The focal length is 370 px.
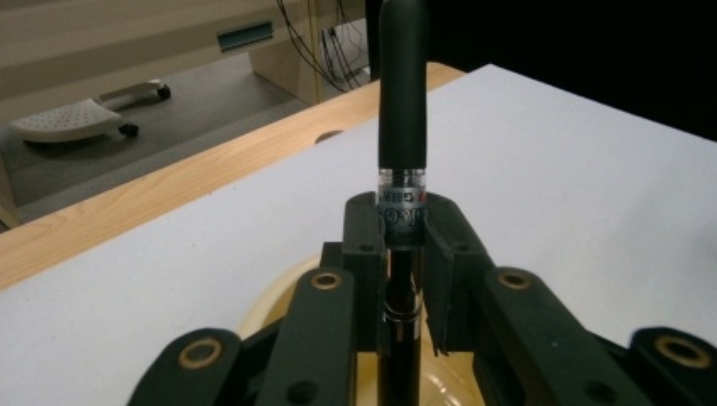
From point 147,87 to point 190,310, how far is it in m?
1.885

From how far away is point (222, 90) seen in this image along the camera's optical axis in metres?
1.838

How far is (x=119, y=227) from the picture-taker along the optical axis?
31.3cm

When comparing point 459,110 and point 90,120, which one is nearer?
point 459,110

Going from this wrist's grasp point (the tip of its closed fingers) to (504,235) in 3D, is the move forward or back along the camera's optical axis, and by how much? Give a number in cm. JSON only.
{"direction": "forward", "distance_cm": 15.8}

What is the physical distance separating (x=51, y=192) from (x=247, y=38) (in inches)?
34.55

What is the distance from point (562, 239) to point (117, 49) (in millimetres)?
1294

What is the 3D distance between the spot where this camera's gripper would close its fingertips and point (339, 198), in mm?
192

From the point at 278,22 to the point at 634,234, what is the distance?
1406mm

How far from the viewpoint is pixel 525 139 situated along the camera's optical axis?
1.194 feet

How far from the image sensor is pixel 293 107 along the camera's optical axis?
5.556ft

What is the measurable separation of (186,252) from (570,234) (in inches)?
11.07

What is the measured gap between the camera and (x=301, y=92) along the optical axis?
1.722m

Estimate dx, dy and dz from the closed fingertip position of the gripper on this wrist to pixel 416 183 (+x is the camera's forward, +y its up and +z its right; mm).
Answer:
(-22, 12, 5)

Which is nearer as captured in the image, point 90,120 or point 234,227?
point 234,227

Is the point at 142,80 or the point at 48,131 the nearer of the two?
the point at 142,80

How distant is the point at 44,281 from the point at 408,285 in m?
0.275

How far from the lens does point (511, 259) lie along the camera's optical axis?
0.839ft

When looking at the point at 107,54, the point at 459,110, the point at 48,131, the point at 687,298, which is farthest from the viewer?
the point at 48,131

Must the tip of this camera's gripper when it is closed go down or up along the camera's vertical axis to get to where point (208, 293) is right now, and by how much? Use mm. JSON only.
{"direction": "down", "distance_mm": 51}

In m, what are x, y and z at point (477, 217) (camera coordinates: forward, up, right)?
(0.287, -0.011, 0.093)

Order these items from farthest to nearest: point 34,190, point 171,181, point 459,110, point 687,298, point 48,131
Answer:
point 48,131, point 34,190, point 459,110, point 171,181, point 687,298

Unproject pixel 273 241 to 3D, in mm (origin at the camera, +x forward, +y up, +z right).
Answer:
(270, -28, -63)

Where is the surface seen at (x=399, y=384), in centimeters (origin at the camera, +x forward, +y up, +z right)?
(9.1, -4.5, 1.0)

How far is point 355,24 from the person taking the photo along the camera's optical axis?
164.1cm

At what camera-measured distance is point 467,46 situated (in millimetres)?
1054

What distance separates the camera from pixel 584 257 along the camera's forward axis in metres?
0.255
